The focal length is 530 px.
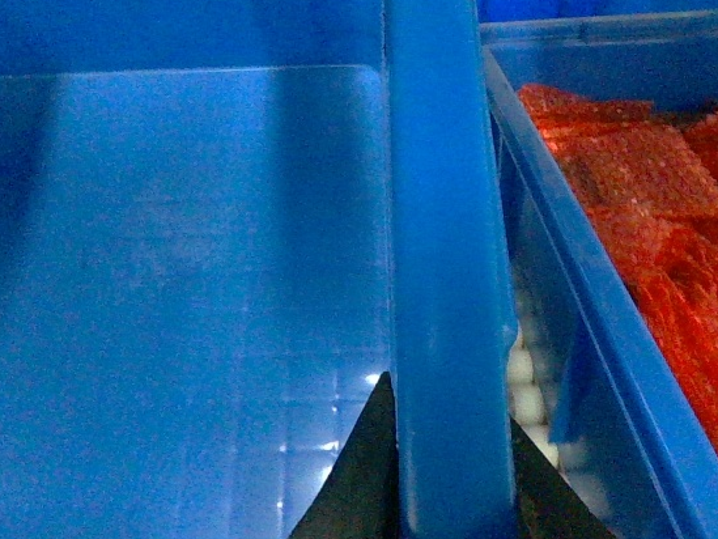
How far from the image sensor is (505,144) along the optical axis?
1.051 feet

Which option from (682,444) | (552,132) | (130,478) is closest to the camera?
(682,444)

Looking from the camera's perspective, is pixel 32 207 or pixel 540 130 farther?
pixel 540 130

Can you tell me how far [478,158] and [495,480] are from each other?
47mm

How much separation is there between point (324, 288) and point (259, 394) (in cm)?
5.7

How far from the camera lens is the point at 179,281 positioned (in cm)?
25.8

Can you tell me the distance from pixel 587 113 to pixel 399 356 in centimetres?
50.8

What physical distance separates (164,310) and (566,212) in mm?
203

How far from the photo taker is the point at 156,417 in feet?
0.762

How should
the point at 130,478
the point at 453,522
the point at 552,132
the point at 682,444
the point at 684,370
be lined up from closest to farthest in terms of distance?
the point at 453,522 < the point at 682,444 < the point at 130,478 < the point at 684,370 < the point at 552,132

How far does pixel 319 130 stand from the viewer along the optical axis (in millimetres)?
287

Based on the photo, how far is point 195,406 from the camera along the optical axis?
0.233 meters

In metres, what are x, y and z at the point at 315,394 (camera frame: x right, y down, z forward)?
(-0.019, 0.055, 0.231)

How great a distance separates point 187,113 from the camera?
0.968 ft

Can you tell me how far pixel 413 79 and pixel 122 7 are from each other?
247 millimetres

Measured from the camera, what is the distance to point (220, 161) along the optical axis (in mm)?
283

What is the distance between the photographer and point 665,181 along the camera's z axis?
42.7cm

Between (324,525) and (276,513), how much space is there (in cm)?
16.0

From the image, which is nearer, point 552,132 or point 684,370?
point 684,370

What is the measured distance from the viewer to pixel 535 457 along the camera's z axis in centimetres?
7.8

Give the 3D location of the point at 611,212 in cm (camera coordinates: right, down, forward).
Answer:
(18.8, -4.2, 38.2)

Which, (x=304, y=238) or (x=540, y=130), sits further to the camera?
(x=540, y=130)

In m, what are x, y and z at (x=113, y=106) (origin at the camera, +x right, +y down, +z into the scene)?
(-0.139, -0.092, 0.301)
